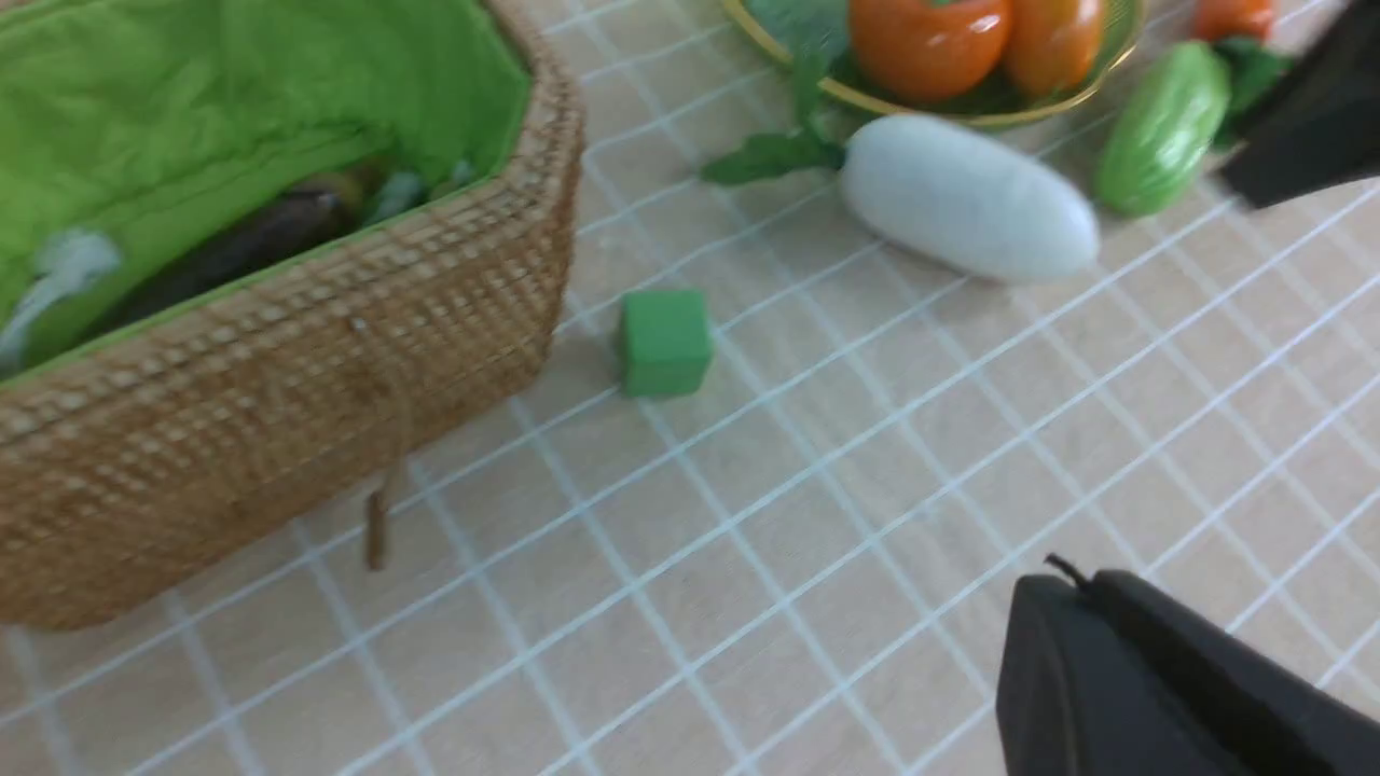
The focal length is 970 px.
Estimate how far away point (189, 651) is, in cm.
35.6
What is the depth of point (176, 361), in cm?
28.1
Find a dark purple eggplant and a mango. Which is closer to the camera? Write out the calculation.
Dark purple eggplant: pixel (248, 244), depth ≈ 39.9 cm
Mango: pixel (1050, 38), depth ≈ 50.5 cm
Depths: 39.9 < 50.5
Closer to the camera: dark purple eggplant
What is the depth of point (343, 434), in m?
0.358
